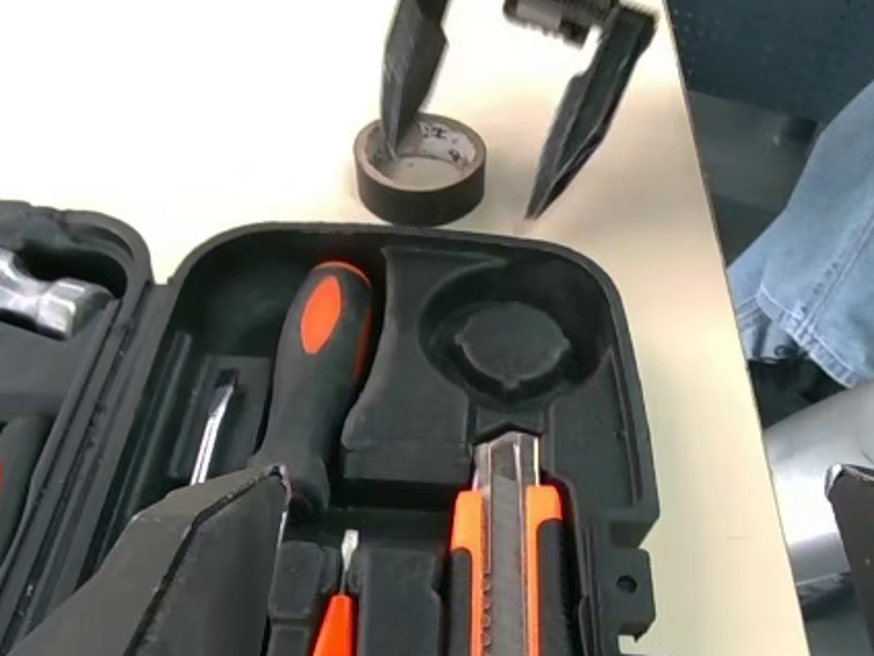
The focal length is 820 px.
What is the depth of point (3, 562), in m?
0.194
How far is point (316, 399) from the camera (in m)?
0.228
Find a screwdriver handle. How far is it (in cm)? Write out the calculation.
Location: (320, 366)
Edges: (274, 372), (354, 394)
Size in the image = √((354 − 274)² + (394 − 372)²) = 83 px
Physical size ≈ 2.4 cm
Distance from the camera = focal length × physical size ÷ size in the image = 820 × 2.4 ÷ 83 = 23.7 cm
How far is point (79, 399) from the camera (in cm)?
22.1
